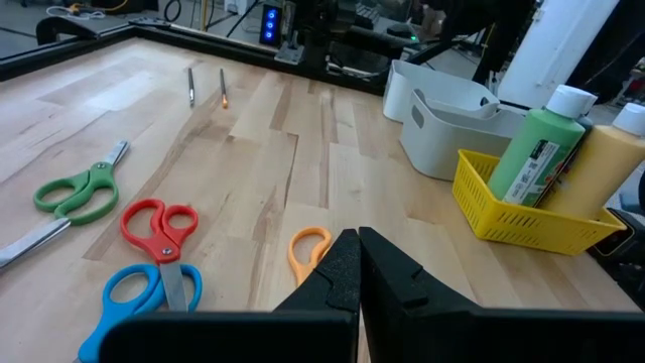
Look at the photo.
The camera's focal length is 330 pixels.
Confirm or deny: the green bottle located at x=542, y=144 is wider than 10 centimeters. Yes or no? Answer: No
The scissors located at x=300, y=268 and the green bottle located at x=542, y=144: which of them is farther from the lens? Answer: The green bottle
